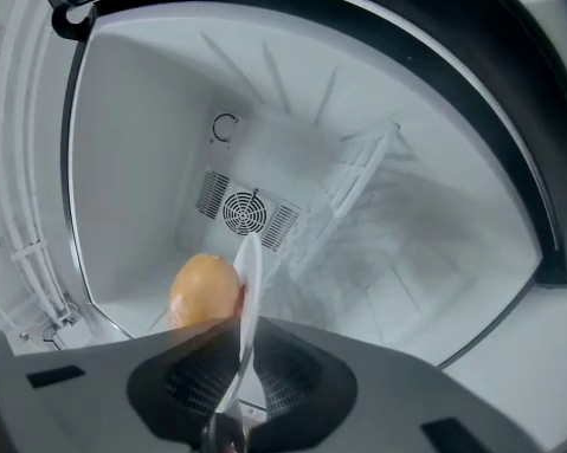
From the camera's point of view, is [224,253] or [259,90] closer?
[259,90]

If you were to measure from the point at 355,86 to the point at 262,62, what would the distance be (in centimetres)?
6.4

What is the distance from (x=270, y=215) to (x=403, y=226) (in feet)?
0.75

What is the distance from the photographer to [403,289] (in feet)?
0.77

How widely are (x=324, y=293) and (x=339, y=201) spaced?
0.28m

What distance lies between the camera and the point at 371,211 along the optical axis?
29.6cm

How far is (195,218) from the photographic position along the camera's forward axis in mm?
334

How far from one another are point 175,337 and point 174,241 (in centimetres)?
35.7

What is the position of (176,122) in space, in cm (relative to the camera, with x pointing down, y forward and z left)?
(-15.0, 20.2, 14.4)

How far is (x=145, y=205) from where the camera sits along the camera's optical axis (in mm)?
226

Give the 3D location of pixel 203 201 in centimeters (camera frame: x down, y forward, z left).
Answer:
(-4.9, 31.9, 15.4)

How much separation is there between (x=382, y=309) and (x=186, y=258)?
0.40 metres

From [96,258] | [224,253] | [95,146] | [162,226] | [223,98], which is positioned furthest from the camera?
[224,253]

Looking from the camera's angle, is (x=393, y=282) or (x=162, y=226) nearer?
(x=393, y=282)

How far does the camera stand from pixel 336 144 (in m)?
0.25

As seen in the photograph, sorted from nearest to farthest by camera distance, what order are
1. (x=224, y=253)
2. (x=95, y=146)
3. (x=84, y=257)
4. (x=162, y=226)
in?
1. (x=95, y=146)
2. (x=84, y=257)
3. (x=162, y=226)
4. (x=224, y=253)

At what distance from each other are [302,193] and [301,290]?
0.20m

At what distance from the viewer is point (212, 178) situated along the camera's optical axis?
30.0 centimetres

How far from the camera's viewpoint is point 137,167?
0.585 ft

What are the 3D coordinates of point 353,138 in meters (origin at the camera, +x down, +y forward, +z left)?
(-0.095, 0.186, -0.079)

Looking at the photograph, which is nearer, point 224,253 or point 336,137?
point 336,137

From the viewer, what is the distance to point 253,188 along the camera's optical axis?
0.30m

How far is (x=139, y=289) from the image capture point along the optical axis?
0.25 metres
